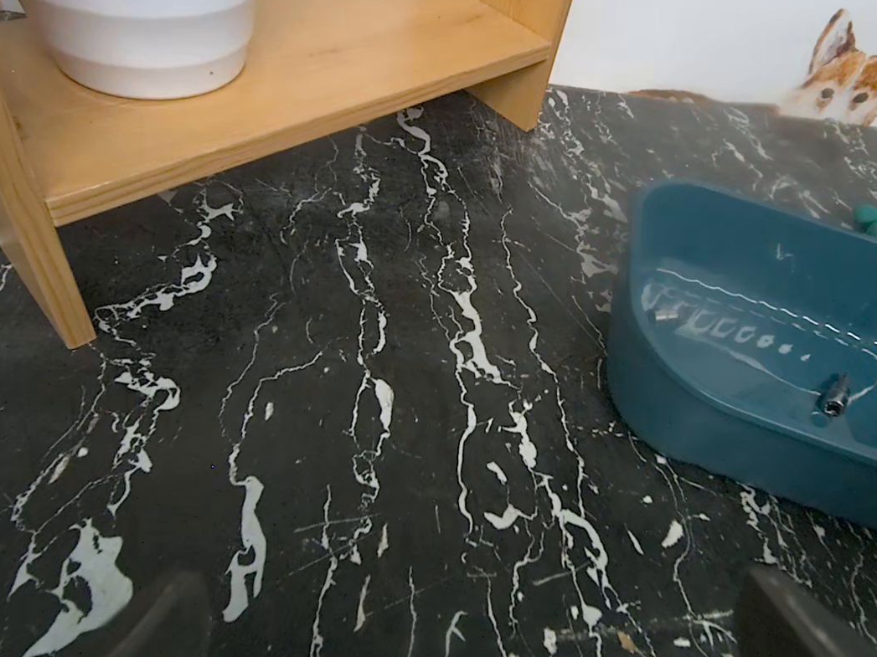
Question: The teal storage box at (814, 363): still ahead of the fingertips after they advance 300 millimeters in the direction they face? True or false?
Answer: False

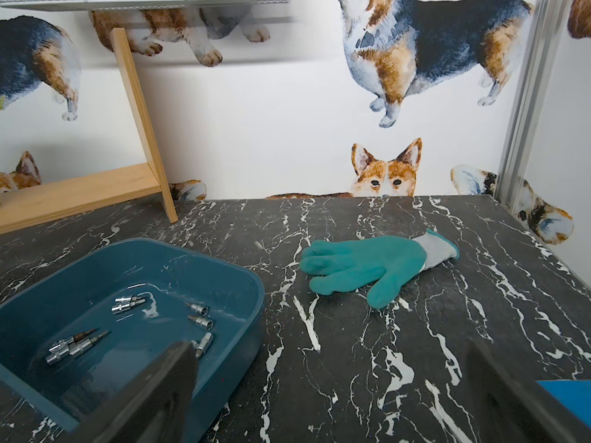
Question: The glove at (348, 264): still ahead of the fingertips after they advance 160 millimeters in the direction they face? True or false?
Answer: True

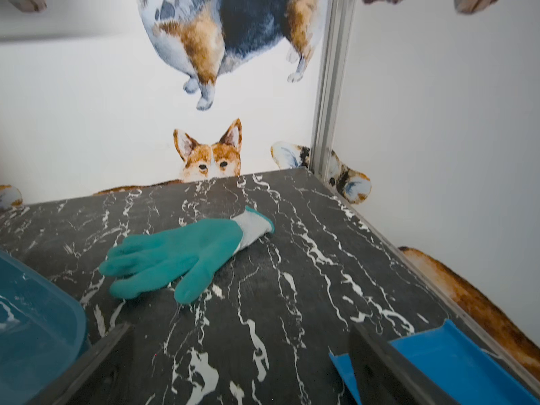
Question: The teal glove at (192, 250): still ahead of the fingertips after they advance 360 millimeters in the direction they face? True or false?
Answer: False

